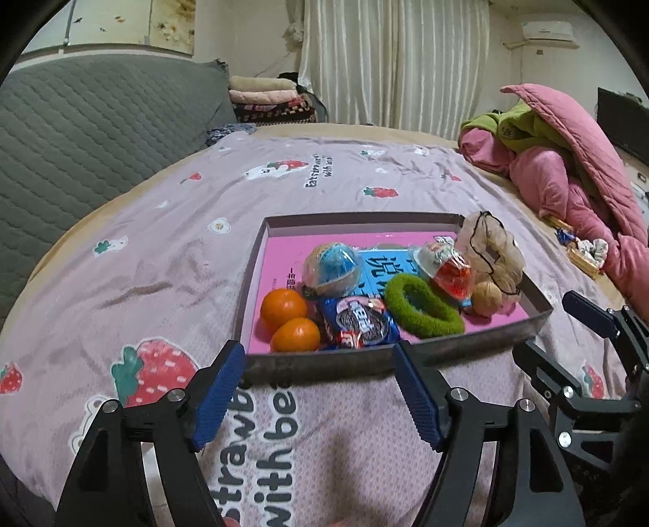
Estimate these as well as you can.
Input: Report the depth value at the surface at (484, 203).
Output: 46.5 centimetres or so.
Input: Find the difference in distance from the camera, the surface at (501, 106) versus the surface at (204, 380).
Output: Just about 186.6 centimetres.
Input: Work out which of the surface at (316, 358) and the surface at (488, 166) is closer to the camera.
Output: The nearer one is the surface at (316, 358).
